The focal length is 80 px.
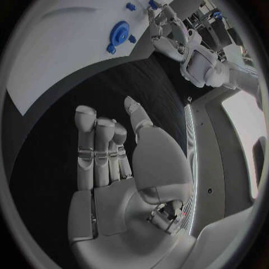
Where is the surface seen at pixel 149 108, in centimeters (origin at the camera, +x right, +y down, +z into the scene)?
(25.2, -31.3, 108.6)

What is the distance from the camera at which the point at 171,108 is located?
1512 mm

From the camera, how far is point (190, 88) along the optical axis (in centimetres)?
184.5

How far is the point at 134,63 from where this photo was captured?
117.9 centimetres

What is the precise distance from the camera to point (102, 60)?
0.611 feet

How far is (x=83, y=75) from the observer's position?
0.170 metres

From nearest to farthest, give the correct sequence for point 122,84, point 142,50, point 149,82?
point 142,50
point 122,84
point 149,82

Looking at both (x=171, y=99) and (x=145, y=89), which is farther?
(x=171, y=99)

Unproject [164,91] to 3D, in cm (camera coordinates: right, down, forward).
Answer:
(73.6, -80.3, 154.2)

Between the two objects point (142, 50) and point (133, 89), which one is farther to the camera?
point (133, 89)

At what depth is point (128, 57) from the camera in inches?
12.31

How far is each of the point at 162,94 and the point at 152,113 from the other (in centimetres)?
64.1

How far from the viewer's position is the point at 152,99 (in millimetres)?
1185

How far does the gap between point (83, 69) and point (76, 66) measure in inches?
1.45

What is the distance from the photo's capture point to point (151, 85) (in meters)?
1.270

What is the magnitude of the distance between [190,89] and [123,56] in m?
2.645

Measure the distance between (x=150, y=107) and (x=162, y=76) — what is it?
4.030 ft
